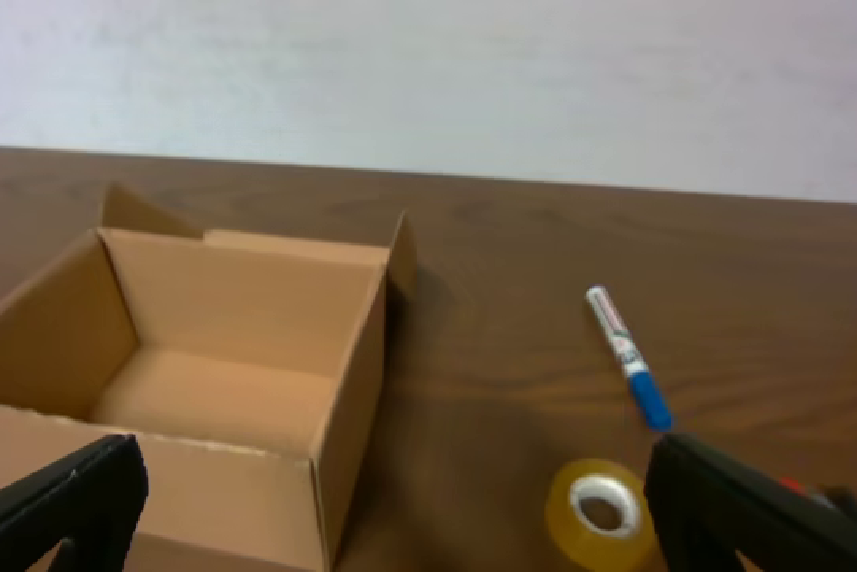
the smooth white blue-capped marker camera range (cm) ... 34
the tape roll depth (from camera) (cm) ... 26
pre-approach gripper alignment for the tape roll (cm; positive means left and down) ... [-11, 15]
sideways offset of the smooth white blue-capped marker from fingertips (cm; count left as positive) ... -17
